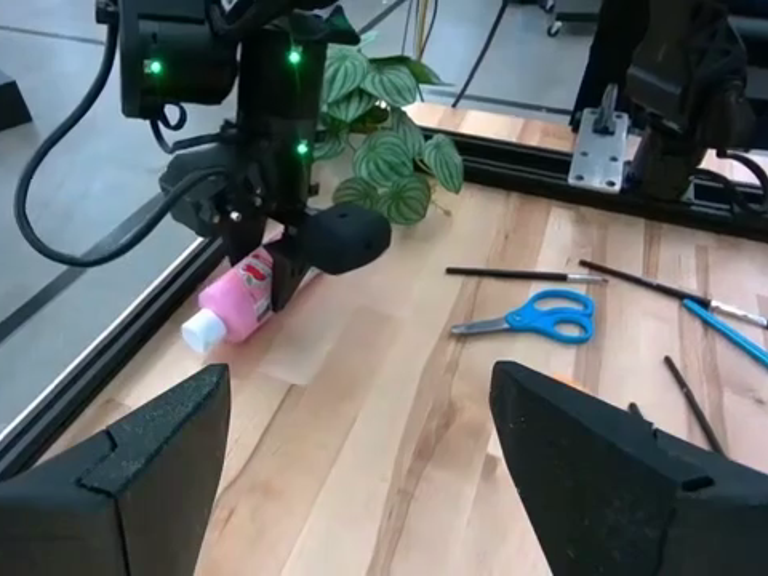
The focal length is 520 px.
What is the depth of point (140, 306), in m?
0.432
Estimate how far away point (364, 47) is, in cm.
50.3
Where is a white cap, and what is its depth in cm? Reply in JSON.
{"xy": [205, 328], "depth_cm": 38.8}
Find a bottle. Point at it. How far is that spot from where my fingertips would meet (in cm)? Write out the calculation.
Where the fingertips would meet: at (363, 383), depth ≈ 11.0 cm
Bottle: at (234, 301), depth ≈ 39.1 cm
Forward = object depth - fingertip depth = 39.1 - 11.0 = 28.1 cm
Right of the fingertips ≈ -7.1 cm
Down from the fingertips ≈ -1.3 cm
Distance = √(forward² + right² + down²) = √(28.1² + (-7.1)² + (-1.3)²) = 29.0 cm
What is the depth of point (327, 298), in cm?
45.5
